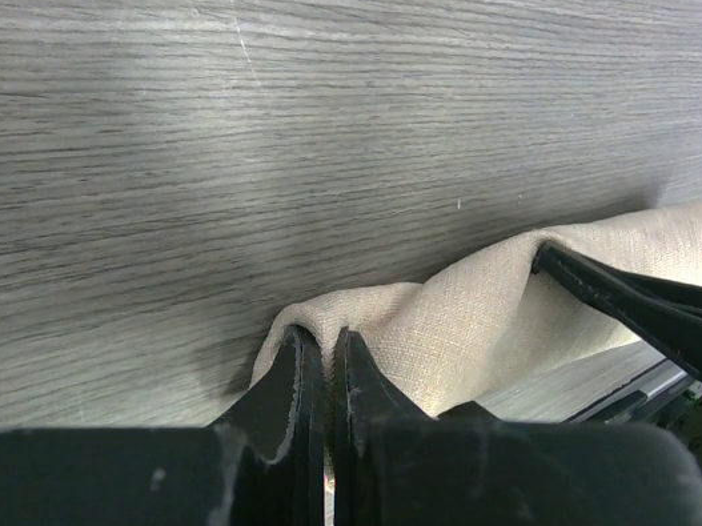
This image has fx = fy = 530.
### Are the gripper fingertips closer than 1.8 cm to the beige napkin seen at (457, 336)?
no

